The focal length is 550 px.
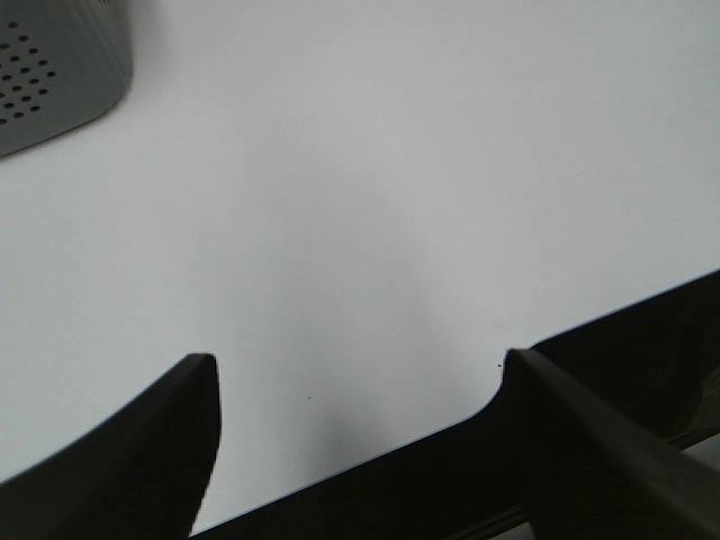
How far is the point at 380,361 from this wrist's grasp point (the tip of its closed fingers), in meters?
0.212

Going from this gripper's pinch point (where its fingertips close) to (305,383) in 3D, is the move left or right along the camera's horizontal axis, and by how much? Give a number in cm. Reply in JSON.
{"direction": "left", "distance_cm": 3.1}

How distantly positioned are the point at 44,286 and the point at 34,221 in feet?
0.150

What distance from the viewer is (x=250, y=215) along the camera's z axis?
361 millimetres

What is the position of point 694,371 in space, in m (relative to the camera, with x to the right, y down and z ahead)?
(0.198, 0.075, 0.330)

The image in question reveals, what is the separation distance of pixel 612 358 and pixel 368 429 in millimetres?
151

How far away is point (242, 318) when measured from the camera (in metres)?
0.337

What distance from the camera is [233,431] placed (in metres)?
0.315

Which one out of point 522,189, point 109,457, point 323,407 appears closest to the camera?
point 109,457

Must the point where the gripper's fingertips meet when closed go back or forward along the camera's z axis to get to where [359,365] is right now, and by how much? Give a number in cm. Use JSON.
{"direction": "forward", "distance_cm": 20.7}

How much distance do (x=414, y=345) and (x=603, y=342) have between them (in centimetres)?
11.3

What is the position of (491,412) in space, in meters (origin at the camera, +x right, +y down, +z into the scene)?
(0.076, 0.096, 0.319)

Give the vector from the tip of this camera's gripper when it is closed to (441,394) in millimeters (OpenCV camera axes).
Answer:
(48, 55, 202)

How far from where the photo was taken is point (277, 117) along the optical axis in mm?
387

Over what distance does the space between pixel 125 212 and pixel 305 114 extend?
13.6 cm

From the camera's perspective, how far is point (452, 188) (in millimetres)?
368

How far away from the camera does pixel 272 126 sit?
38.4cm

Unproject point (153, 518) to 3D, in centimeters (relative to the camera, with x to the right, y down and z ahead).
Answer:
(-3.1, 4.2, 8.6)

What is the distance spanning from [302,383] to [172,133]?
0.192 m

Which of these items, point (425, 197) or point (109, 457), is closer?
point (109, 457)

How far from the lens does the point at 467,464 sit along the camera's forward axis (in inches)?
12.22

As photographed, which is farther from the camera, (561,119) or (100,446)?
(561,119)

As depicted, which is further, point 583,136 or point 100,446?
point 583,136

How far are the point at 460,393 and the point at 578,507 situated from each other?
0.797ft

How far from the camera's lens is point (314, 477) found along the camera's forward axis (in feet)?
1.006

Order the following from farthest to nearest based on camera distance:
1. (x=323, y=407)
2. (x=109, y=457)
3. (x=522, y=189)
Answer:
(x=522, y=189) > (x=323, y=407) > (x=109, y=457)

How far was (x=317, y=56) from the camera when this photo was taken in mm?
405
